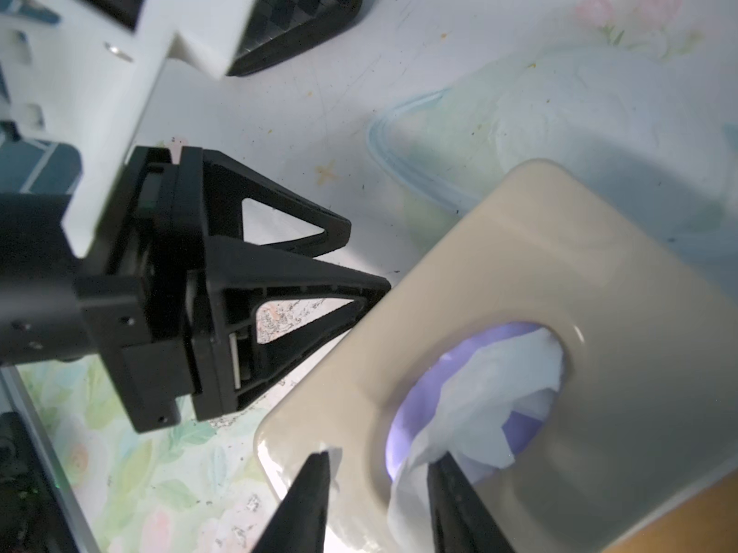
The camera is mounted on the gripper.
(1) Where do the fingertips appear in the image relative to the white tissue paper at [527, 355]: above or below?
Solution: below
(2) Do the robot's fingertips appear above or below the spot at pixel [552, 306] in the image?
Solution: below
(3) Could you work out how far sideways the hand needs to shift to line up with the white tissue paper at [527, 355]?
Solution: 5.4 centimetres right
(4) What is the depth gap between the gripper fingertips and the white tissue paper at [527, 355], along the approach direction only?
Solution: 2.5 centimetres
